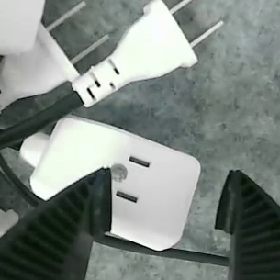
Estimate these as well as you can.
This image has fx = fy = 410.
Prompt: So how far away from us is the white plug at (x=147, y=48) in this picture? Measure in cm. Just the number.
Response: 13.0

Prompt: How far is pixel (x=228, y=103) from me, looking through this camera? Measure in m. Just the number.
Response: 0.151

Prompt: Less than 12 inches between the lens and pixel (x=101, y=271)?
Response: Yes

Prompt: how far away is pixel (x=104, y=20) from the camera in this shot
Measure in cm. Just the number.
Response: 14.0

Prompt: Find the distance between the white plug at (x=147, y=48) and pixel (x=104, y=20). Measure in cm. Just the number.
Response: 2.1

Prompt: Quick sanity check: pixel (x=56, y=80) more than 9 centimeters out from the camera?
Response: Yes

